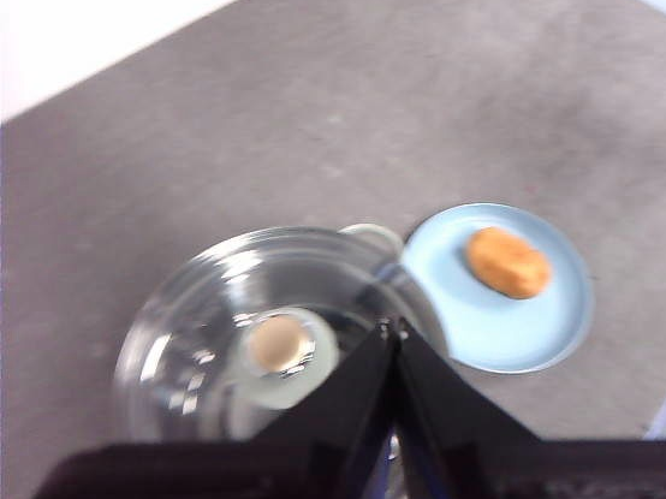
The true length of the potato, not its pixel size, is 10 centimetres.
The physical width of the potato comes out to 6 centimetres.
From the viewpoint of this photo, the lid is 43 centimetres away.
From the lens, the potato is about 57 centimetres away.
